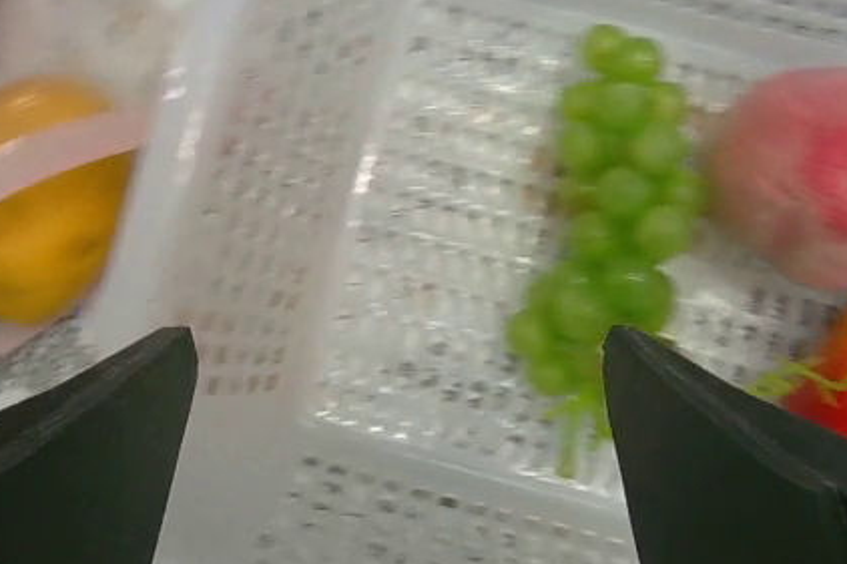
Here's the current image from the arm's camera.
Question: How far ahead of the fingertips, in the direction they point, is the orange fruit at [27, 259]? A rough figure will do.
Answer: ~9 centimeters

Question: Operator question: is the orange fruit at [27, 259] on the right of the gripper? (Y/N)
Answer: N

